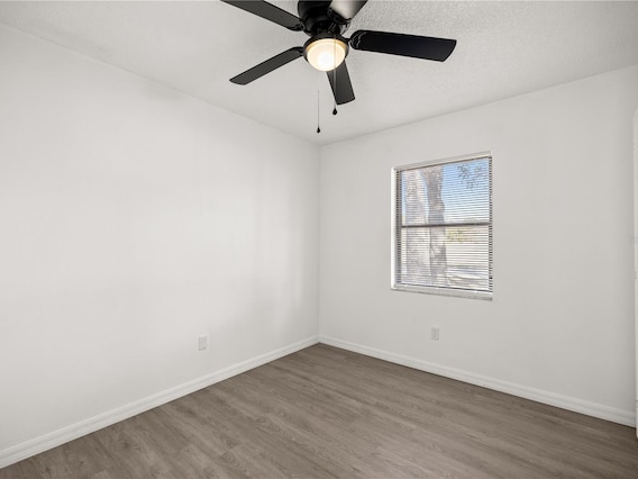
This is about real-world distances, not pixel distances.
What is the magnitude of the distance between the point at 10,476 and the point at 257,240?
244 cm

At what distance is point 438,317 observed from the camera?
11.0 ft

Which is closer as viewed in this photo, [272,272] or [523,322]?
[523,322]

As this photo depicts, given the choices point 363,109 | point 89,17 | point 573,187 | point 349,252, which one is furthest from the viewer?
point 349,252

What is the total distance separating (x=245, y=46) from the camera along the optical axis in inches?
84.4

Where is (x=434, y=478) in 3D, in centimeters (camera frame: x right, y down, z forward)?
(65, 136, 186)

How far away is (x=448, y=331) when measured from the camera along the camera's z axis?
10.7ft

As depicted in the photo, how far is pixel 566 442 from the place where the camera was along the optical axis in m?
2.21

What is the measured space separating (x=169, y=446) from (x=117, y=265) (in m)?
1.31

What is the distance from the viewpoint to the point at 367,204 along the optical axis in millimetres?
3884

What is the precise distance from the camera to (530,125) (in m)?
2.85

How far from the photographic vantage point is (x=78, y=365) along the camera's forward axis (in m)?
2.18

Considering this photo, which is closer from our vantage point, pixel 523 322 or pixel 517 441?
pixel 517 441

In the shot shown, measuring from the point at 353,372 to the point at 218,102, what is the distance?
2.97 meters

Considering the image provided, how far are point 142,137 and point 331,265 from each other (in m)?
2.57

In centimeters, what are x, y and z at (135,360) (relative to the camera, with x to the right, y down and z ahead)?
(-144, 94, 248)

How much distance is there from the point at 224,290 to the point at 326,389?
134cm

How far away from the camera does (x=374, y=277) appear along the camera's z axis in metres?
3.82

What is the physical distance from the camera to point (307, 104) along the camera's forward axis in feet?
9.94

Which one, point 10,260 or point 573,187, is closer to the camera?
point 10,260

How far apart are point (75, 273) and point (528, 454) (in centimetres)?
320

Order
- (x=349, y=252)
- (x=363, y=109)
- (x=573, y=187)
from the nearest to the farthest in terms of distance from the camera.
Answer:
(x=573, y=187) → (x=363, y=109) → (x=349, y=252)

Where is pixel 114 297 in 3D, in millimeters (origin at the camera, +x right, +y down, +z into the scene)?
(-1534, 432, 2368)
